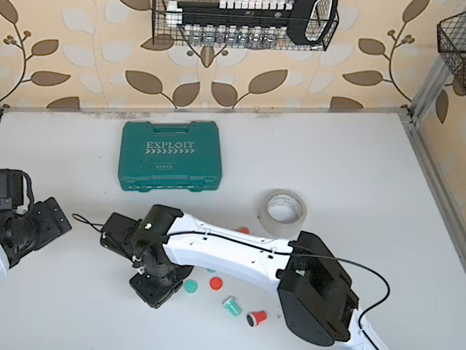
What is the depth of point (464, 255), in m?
0.976
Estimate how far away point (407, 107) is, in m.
1.262
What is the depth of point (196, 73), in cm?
117.0
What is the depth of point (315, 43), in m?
0.906
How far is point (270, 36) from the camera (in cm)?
88.8
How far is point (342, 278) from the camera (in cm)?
58.4
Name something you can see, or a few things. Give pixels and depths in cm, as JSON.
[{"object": "green plastic tool case", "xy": [188, 157], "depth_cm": 107.4}, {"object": "black white tool in basket", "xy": [305, 14], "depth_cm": 85.3}]
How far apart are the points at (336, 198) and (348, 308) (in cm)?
46.1
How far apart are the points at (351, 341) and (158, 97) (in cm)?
82.1
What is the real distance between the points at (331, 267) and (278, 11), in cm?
50.9
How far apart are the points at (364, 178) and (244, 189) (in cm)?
30.2
